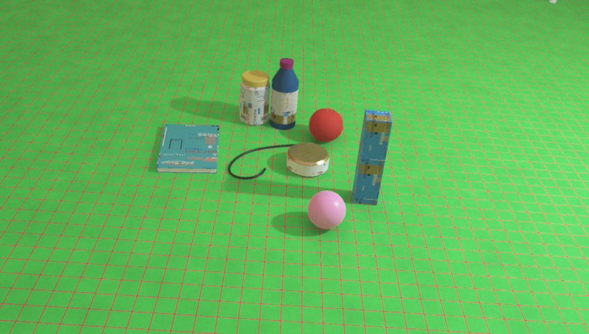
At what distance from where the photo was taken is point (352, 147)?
51.13 inches

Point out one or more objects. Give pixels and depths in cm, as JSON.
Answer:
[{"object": "ball", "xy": [326, 209], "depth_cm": 101.5}, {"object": "book", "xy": [189, 149], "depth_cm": 122.2}, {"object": "bottle", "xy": [284, 96], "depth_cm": 129.2}]

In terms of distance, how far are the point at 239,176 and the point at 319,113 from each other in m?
0.24

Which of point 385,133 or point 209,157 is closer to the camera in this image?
point 385,133

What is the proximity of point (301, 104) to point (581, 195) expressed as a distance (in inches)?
25.50

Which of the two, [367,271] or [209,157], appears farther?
[209,157]

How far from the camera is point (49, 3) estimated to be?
6.220 feet

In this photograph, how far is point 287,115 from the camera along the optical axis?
4.329 ft

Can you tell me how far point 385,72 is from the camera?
1646mm

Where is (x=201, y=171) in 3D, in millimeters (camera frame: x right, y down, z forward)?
(-184, 9, 1174)

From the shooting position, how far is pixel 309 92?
1507 millimetres

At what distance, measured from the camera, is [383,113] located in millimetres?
1050

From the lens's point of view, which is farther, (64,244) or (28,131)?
(28,131)

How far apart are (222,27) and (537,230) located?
1.13 metres

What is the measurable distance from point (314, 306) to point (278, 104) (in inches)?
21.14

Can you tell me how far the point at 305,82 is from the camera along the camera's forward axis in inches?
61.15

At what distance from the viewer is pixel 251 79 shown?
1286 mm

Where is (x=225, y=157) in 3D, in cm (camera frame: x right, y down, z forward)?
(-14.2, -1.9, 122.7)
